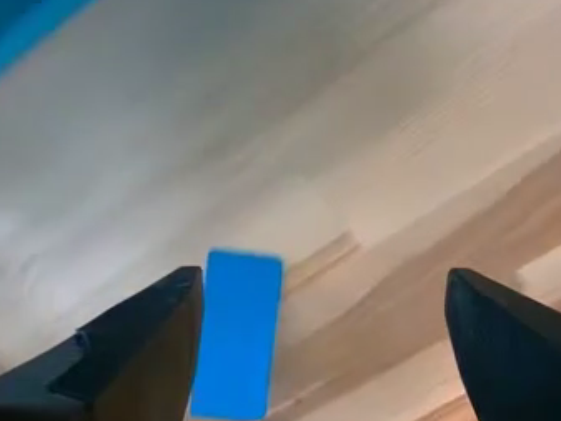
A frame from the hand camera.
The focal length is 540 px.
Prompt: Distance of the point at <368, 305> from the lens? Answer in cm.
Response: 22.3 centimetres, roughly.

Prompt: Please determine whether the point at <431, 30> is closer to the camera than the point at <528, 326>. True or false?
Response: False

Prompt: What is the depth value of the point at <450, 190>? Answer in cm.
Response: I'd estimate 20.4 centimetres.

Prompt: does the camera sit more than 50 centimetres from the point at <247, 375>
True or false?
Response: False

